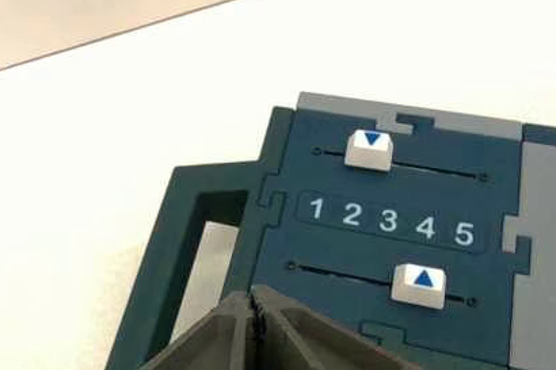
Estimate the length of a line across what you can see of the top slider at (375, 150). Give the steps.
Real size ≈ 1.9 cm
Edges: (347, 146), (393, 153)
Apparent size = √((393 - 347)² + (153 - 146)²) = 47 px
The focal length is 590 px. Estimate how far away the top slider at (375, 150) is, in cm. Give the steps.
Depth = focal length · real size / apparent size = 590 · 1.9 / 47 = 23.9 cm
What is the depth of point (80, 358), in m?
0.326
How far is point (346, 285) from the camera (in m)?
0.233
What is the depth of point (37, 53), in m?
0.436
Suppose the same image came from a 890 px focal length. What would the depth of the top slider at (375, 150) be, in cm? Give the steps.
Depth = focal length · real size / apparent size = 890 · 1.9 / 47 = 36.0 cm
